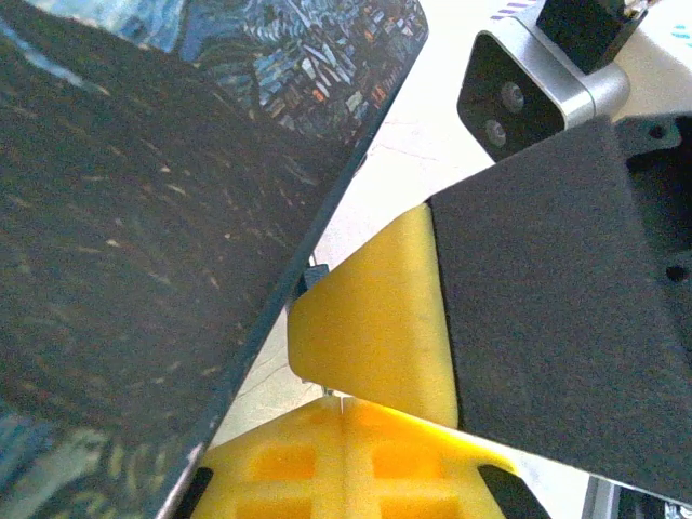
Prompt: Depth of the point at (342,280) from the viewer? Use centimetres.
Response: Approx. 7.9 centimetres.

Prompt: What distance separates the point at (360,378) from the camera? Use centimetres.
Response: Approx. 7.2 centimetres.

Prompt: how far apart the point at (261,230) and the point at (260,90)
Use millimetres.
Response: Approx. 29 millimetres.

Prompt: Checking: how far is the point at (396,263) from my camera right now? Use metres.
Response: Approx. 0.069 metres.

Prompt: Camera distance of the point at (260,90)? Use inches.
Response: Approx. 3.2 inches.

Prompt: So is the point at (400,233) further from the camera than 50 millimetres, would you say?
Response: Yep.

